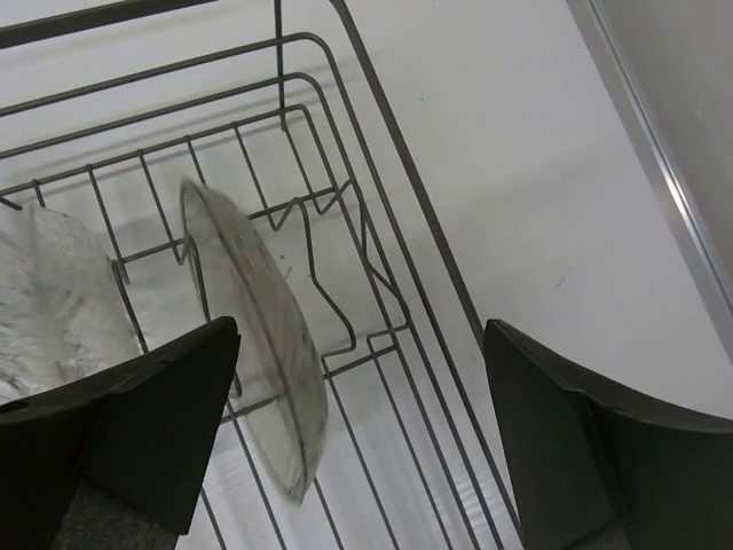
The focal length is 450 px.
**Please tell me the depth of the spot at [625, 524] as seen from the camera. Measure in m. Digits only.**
0.067

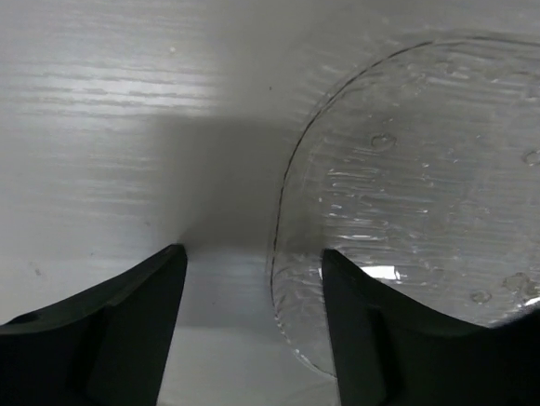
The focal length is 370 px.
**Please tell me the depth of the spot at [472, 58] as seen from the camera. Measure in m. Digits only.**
0.132

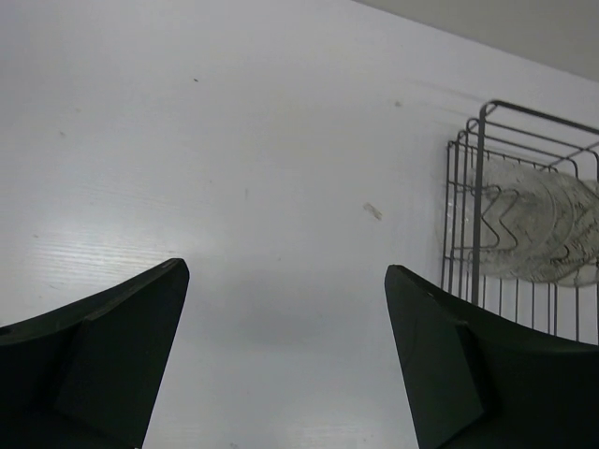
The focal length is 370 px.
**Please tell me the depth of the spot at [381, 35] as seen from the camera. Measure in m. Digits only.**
0.543

